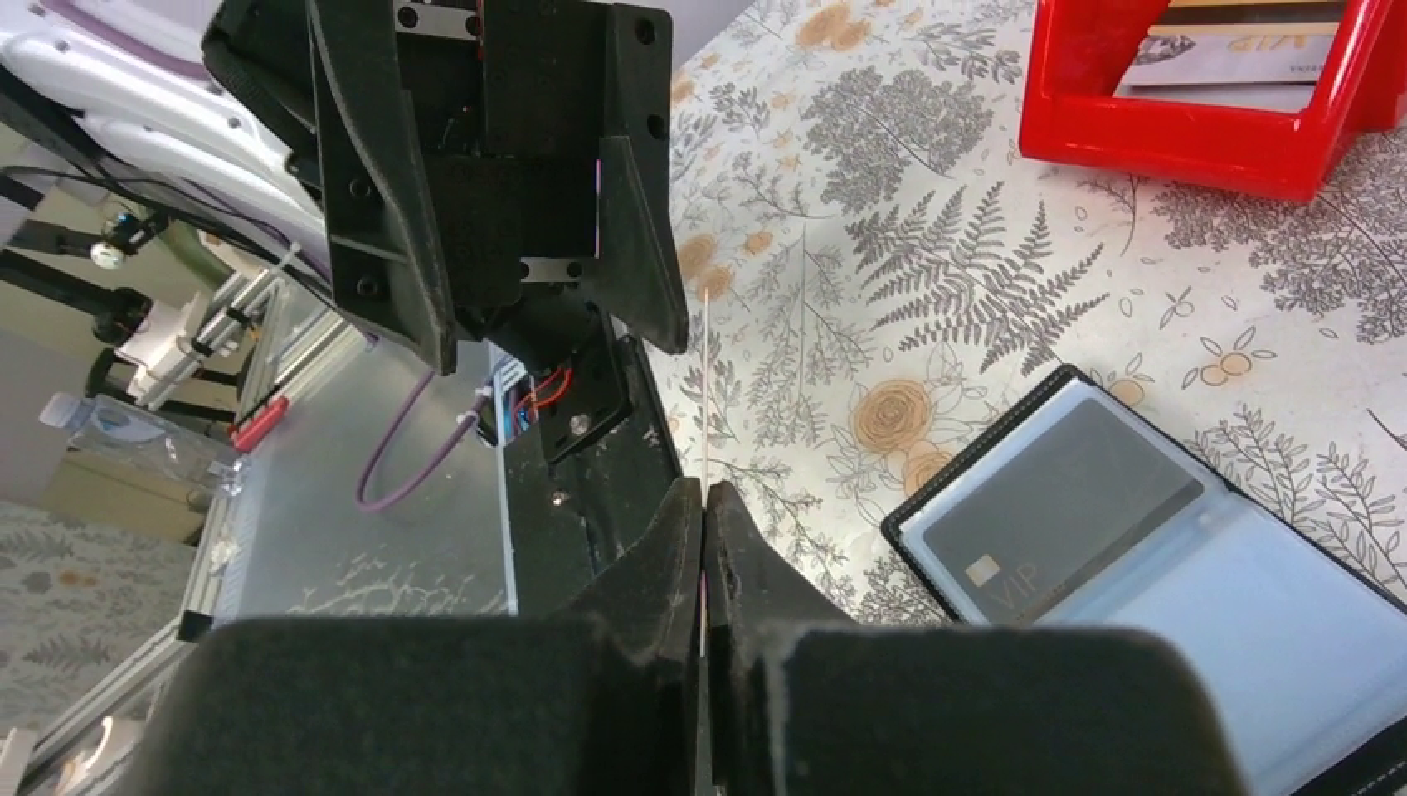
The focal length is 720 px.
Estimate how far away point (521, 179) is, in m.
0.243
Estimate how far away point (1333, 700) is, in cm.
19.6
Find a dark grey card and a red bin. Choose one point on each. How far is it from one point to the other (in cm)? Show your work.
Dark grey card: at (1092, 488), depth ≈ 25.9 cm
Red bin: at (1263, 153), depth ≈ 25.5 cm
Offset across the image ≈ 13.5 cm
Depth offset = 25.9 - 25.5 = 0.4 cm
Straight-line distance = sqrt(offset across the image^2 + depth offset^2) = sqrt(13.5^2 + 0.4^2) = 13.5 cm
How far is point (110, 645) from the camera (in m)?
1.744
